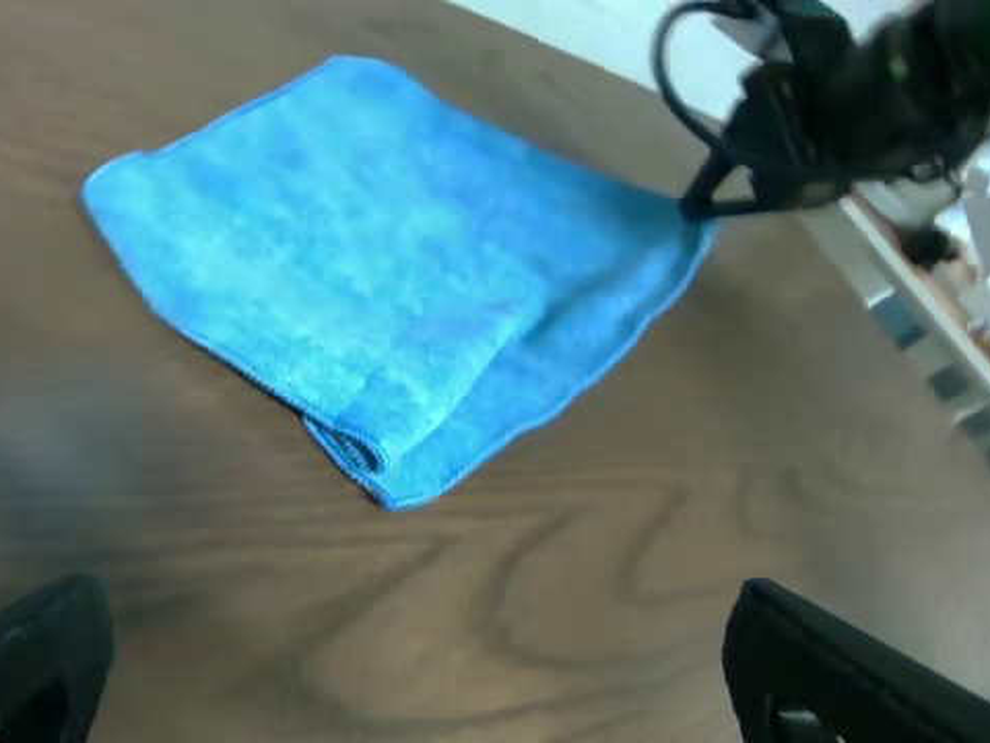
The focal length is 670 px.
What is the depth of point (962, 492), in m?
0.665
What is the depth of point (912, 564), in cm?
52.0
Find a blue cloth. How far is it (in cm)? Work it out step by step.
Location: (421, 275)
Opposite edges: (242, 108), (579, 391)
Apparent size = √((579 − 242)² + (391 − 108)²) = 440 px
Real size ≈ 25.1 cm
Distance = focal length × real size ÷ apparent size = 670 × 25.1 ÷ 440 = 38.2 cm
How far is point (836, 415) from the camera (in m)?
0.602
